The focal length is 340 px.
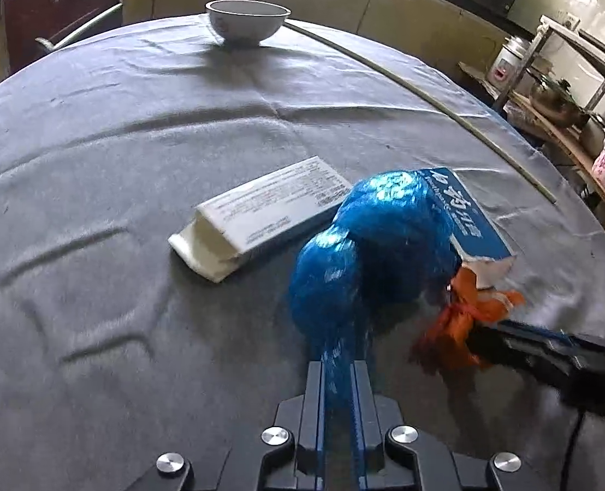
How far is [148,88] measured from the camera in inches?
11.65

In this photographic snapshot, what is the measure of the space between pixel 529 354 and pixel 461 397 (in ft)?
0.186

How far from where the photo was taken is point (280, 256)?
0.656ft

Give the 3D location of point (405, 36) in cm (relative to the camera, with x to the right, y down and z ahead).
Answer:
(42.4, -94.1, 123.0)

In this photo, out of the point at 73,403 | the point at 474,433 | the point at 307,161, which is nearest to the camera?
the point at 73,403

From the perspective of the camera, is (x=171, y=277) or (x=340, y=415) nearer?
(x=340, y=415)

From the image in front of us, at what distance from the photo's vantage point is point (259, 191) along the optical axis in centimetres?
20.3

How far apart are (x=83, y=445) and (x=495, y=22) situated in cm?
189.1

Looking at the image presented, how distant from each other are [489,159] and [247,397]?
383 mm

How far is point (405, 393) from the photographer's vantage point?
16.1cm

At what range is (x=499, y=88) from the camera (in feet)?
3.629

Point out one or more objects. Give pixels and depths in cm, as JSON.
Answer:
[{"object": "white box", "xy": [267, 210], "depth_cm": 19.4}, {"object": "crumpled blue plastic bag", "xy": [377, 249], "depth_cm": 15.6}, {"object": "round table", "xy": [87, 238], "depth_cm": 17.8}, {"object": "white bowl", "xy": [248, 22], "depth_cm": 36.5}, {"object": "shelf rack", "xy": [571, 143], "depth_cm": 71.4}, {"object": "long thin stick", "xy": [444, 107], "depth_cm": 41.7}]

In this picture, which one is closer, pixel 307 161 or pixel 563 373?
pixel 563 373

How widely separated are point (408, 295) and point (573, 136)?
111.5cm

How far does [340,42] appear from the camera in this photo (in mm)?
512

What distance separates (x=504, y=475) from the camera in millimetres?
54

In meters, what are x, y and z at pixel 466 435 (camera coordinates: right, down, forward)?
(0.091, 0.105, 0.150)

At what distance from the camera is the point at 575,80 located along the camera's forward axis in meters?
0.970
